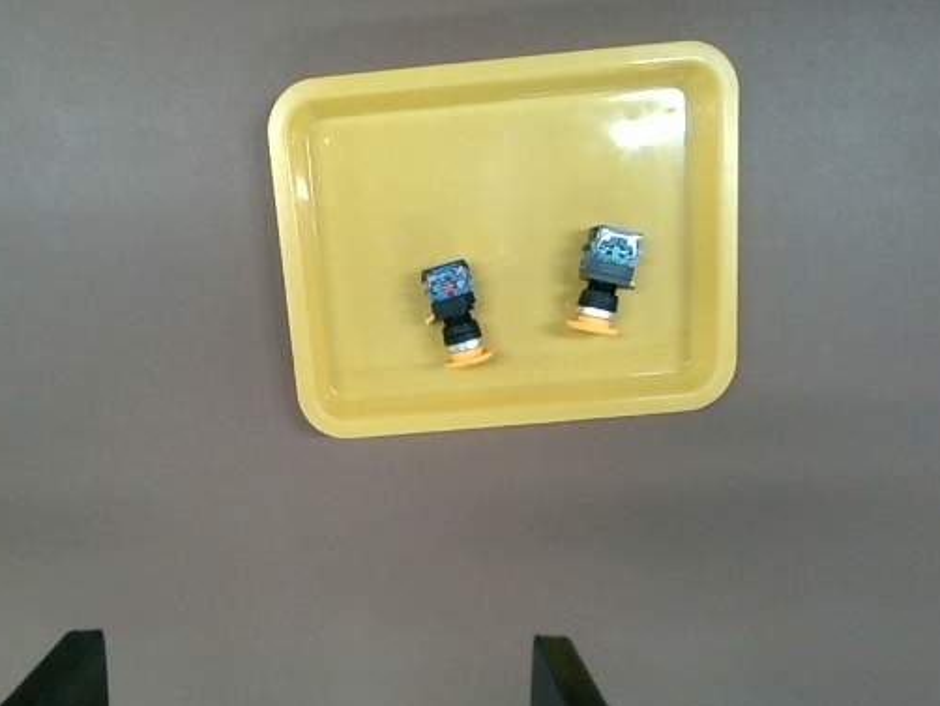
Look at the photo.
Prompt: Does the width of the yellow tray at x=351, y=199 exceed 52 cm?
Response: No

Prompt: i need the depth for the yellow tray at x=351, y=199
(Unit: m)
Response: The depth is 0.553 m.

